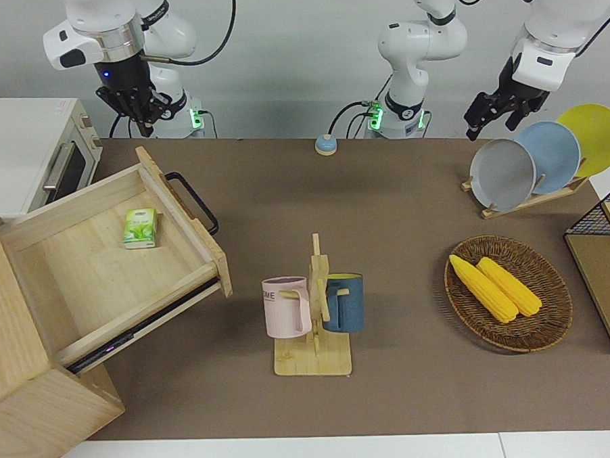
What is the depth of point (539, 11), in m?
0.595
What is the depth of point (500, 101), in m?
0.707
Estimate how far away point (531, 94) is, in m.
0.675
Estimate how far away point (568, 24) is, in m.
0.572
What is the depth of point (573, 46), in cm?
59.9
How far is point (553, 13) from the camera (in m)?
0.574
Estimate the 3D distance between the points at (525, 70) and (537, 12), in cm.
8.4
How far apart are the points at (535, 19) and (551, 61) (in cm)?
6.5
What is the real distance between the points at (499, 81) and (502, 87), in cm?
1.3
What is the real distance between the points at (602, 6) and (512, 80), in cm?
14.9
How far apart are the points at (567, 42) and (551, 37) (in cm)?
2.4
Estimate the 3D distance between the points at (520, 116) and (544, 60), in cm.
19.0
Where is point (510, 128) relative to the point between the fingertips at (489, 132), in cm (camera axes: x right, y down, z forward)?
4.4, -1.0, 0.3
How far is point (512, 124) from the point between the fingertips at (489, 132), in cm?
4.7
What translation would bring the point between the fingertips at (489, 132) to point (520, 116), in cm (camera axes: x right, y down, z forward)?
4.8, -2.7, -2.3
